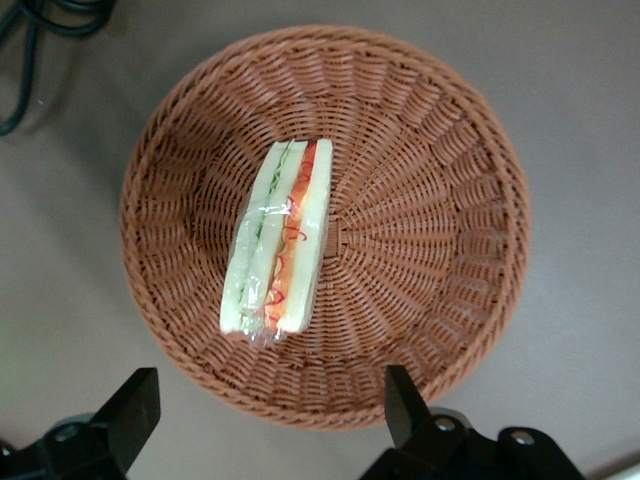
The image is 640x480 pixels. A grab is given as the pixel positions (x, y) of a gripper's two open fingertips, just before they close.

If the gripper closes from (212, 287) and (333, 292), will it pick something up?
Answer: Yes

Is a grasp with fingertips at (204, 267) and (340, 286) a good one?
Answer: Yes

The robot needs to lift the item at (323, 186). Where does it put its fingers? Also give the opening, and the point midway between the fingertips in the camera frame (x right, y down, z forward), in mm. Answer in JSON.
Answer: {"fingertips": [[218, 253], [328, 272]], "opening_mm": 70, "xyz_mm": [-31, 11, 241]}

